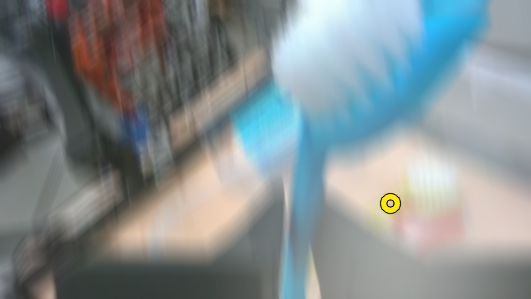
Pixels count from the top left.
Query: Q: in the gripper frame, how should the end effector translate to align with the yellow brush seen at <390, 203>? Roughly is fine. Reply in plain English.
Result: To center the yellow brush seen at <390, 203> on the tool axis, the gripper moves 10 centimetres right and 7 centimetres down.
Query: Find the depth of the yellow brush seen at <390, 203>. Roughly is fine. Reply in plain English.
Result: Relative to the camera, the yellow brush seen at <390, 203> sits at a depth of 24 centimetres.
